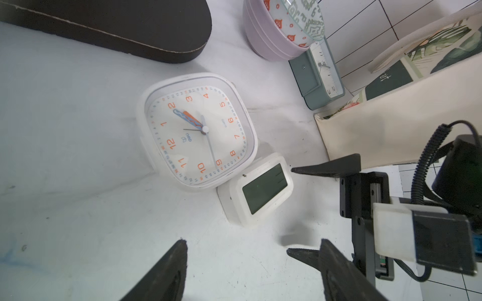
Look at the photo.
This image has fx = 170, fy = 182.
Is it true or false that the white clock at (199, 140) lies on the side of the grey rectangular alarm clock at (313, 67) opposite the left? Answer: false
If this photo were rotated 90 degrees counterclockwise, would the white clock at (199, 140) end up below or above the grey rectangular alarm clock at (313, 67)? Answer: below
